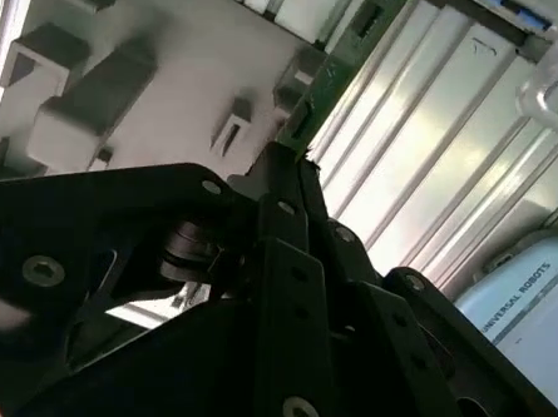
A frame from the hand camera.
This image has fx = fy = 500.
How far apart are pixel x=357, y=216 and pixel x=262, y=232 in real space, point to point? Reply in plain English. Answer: The vector from pixel x=357, y=216 to pixel x=262, y=232 has a length of 31.4 centimeters.
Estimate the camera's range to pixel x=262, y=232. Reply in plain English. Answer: The estimated depth of pixel x=262, y=232 from the camera is 10.6 centimeters.
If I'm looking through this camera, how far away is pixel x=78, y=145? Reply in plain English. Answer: Pixel x=78, y=145 lies at roughly 21.8 centimeters from the camera.
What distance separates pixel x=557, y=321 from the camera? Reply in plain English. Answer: From the look of it, pixel x=557, y=321 is 43.1 centimeters from the camera.
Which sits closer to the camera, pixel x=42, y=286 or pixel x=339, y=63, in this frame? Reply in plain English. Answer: In this photo, of pixel x=42, y=286 and pixel x=339, y=63, the one closer to the camera is pixel x=42, y=286.
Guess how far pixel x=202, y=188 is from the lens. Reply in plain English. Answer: Pixel x=202, y=188 sits 11.0 centimeters from the camera.
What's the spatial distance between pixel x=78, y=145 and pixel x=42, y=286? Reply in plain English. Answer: The Euclidean distance from pixel x=78, y=145 to pixel x=42, y=286 measures 16.5 centimeters.
